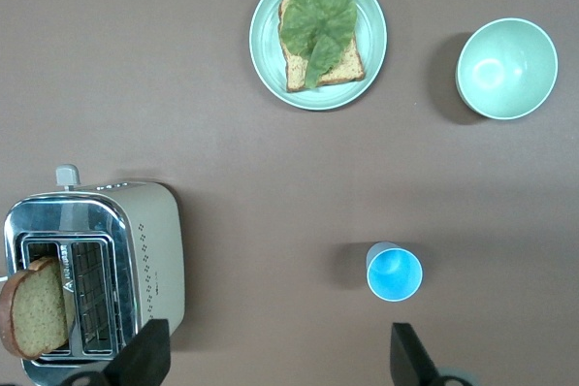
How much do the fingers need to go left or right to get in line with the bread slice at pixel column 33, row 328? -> left 29.8 centimetres
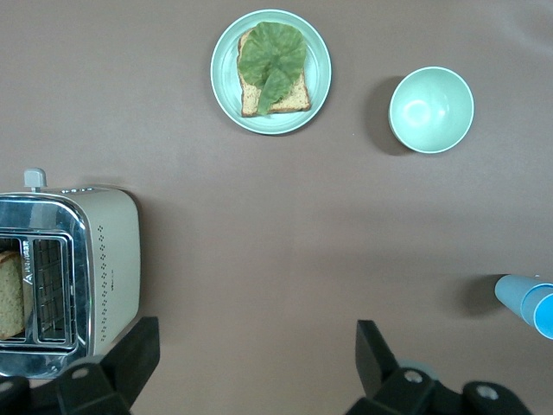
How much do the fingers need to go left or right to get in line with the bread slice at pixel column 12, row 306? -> left 33.7 centimetres
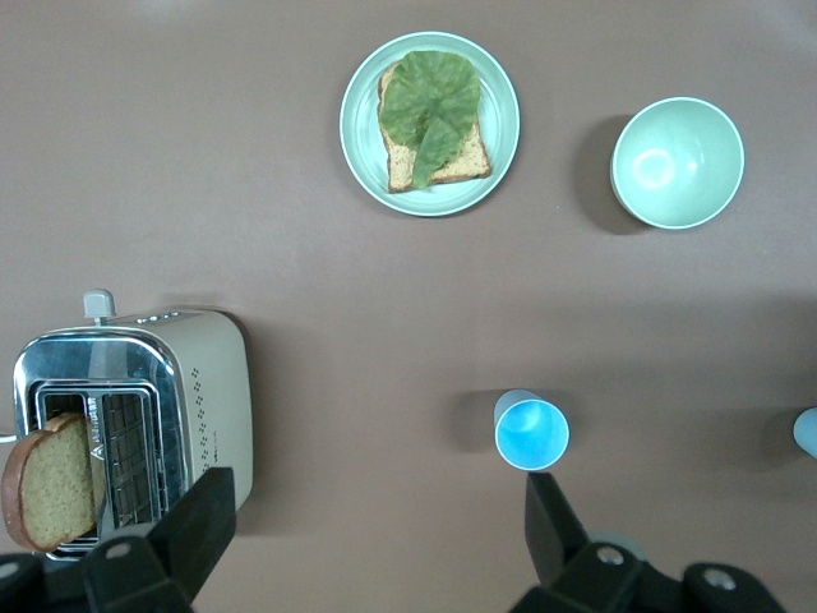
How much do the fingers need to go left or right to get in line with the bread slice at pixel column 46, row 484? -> left 29.8 centimetres
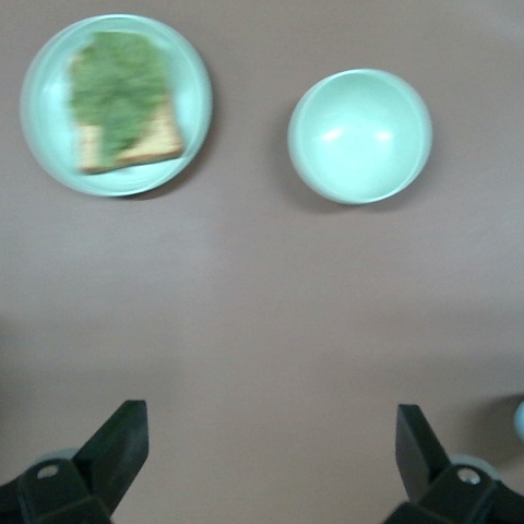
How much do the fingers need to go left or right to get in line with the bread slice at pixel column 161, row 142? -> left 14.1 centimetres
